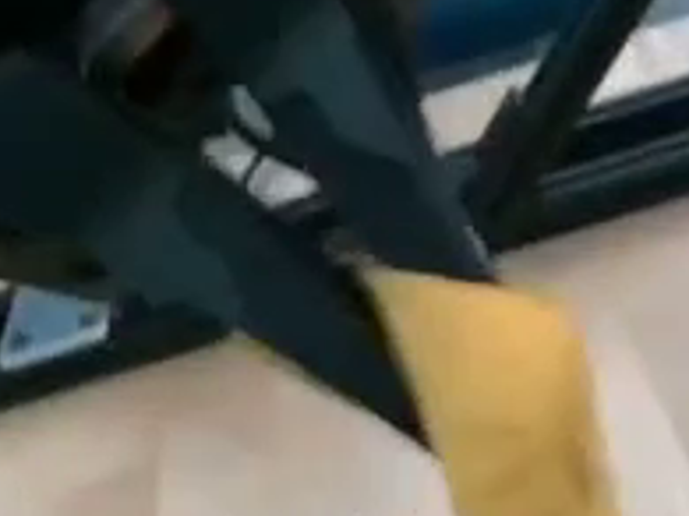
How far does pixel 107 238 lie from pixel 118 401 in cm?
38.6

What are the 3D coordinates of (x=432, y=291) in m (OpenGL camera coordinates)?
(0.011, -0.004, -0.133)

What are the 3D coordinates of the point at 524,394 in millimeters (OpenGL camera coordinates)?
(20, -15, -123)

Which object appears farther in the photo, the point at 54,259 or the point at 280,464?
the point at 280,464

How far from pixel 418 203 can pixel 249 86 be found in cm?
2.5

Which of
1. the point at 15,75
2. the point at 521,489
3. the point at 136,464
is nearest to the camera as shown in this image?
the point at 521,489

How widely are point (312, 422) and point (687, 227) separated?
18.6cm

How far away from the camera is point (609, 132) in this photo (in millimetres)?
564

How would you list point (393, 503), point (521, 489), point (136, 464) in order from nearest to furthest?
point (521, 489) → point (393, 503) → point (136, 464)

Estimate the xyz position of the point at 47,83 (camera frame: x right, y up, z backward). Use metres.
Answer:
(-0.035, 0.020, -0.144)

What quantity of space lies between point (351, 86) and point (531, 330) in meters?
0.039

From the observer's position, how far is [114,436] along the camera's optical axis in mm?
497

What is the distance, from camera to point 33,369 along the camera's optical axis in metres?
0.538

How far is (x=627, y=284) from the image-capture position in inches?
18.67

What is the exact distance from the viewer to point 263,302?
0.146 m

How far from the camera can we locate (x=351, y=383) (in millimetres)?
145

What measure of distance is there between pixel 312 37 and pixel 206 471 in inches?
13.26

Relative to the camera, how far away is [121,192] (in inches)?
5.76

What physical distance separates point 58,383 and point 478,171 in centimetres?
21.6

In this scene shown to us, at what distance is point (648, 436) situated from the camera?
1.292 feet

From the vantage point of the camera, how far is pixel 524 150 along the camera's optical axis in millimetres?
516

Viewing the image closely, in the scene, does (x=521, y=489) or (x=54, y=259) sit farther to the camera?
(x=54, y=259)
